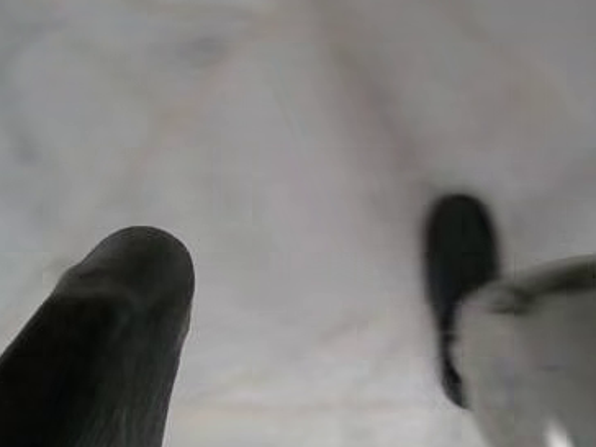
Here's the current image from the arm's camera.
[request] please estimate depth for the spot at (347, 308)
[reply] about 60.0 cm
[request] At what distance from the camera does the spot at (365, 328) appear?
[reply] about 59.9 cm
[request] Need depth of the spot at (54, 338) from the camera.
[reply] about 7.2 cm
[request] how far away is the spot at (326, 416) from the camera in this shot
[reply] about 61.2 cm
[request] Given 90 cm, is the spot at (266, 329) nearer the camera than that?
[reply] yep
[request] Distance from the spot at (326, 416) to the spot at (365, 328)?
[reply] about 9.1 cm
